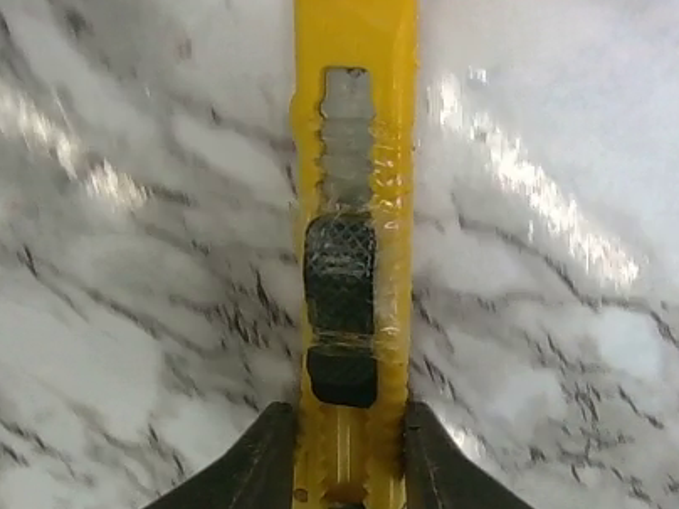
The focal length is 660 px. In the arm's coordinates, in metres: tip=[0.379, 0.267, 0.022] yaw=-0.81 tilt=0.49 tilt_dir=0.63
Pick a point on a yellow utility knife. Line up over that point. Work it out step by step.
Yellow utility knife: at (357, 15)
Spot straight below the gripper: (350, 418)
Error right in the picture ≈ 0.004 m
Error up in the picture ≈ 0.082 m
Picture right, in the arm's axes = (cos(yaw), sin(yaw)) = (cos(-0.81), sin(-0.81)) = (0.689, -0.724)
Picture up, in the arm's axes = (-sin(yaw), cos(yaw)) = (0.724, 0.689)
Move = error right × picture right + error up × picture up = 0.004 × (0.689, -0.724) + 0.082 × (0.724, 0.689) = (0.062, 0.054) m
Goal = tip + move = (0.379, 0.267) + (0.062, 0.054) = (0.441, 0.321) m
Length of the move = √(0.062² + 0.054²) = 0.082 m
Lined up to begin with (within 0.02 m)? 0.082 ≥ 0.02, so no
